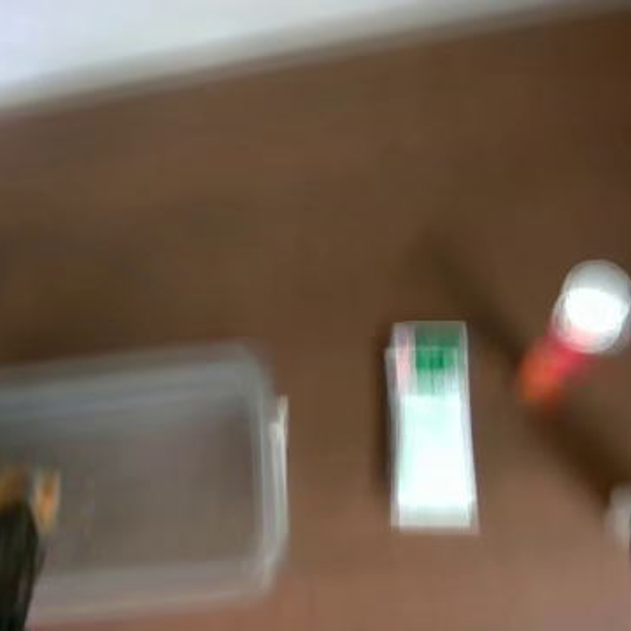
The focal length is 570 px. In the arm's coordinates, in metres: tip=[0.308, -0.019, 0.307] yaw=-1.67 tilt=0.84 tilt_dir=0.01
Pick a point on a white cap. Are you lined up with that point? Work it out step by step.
White cap: pixel (579, 330)
Going straight down, the gripper lands at: (375, 550)
Gap right in the image ≈ 0.110 m
Gap up in the image ≈ 0.100 m
Image right, in the arm's axes = (cos(yaw), sin(yaw)) = (cos(-1.67), sin(-1.67)) = (-0.099, -0.995)
Image up, in the arm's axes = (-sin(yaw), cos(yaw)) = (0.995, -0.099)
Move = gap right × image right + gap up × image up = 0.110 × (-0.099, -0.995) + 0.100 × (0.995, -0.099) = (0.089, -0.119) m
New position = tip + move = (0.308, -0.019) + (0.089, -0.119) = (0.397, -0.138) m
Distance to move = √(0.089² + (-0.119)²) = 0.149 m
Lined up (within 0.02 m)? 0.149 ≥ 0.02, so no
